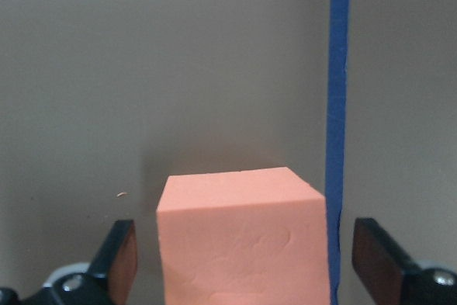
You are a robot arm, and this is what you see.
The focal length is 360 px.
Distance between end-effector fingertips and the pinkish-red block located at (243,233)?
approx. 1.2 in
